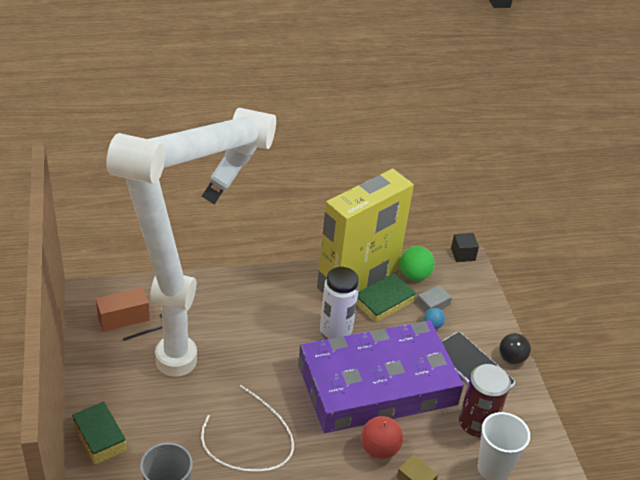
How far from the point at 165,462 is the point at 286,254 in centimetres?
159.2

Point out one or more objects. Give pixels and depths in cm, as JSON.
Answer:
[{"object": "block", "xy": [123, 309], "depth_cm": 172.9}]

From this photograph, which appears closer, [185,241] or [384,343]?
[384,343]

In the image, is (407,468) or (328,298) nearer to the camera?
(407,468)

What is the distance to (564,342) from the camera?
284.6 centimetres

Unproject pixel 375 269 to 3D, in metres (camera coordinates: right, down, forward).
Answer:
(0.107, 0.057, 1.860)

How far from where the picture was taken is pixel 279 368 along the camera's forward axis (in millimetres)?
1716

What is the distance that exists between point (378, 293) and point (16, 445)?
114.9 centimetres

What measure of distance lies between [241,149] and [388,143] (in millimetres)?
1948

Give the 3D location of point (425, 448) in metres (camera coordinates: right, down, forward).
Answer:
(0.176, 0.348, 1.615)

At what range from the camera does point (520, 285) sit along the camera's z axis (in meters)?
3.007

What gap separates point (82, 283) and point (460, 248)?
2.422 feet

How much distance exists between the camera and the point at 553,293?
2.993m

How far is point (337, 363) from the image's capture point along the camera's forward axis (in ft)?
5.450

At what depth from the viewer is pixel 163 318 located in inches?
63.57

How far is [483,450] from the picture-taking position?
1540mm

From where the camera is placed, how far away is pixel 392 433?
155.9 cm

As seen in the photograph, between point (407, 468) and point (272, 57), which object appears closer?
point (407, 468)
